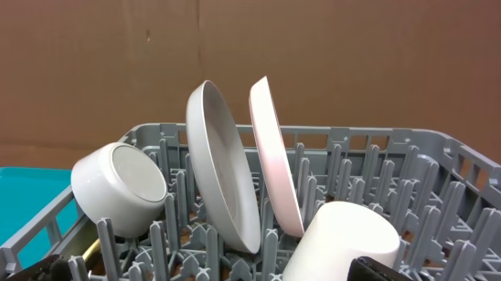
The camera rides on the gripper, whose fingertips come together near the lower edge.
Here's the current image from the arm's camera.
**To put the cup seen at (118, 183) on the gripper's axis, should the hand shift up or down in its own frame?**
down

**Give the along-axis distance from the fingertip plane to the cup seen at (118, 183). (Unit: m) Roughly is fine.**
approx. 0.20 m

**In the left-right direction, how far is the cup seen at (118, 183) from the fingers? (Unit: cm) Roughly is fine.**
9 cm to the left

